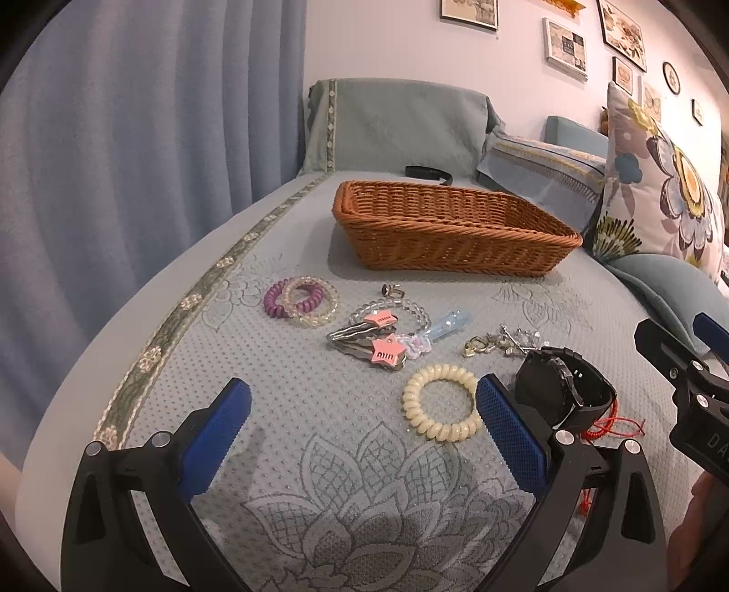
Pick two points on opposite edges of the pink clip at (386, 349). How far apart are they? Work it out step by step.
Real span ≈ 2.0 cm
Edges: (372, 346), (402, 353)
Apparent span = √((402 − 372)² + (353 − 346)²) = 31 px
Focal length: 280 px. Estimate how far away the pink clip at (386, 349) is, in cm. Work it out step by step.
Distance from the camera = focal length × real span ÷ apparent span = 280 × 2.0 ÷ 31 = 18.1 cm
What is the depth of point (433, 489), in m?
0.12
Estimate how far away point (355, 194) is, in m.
0.38
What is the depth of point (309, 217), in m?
0.45
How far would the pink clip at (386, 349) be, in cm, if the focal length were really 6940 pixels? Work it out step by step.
Distance from the camera = focal length × real span ÷ apparent span = 6940 × 2.0 ÷ 31 = 447.7 cm
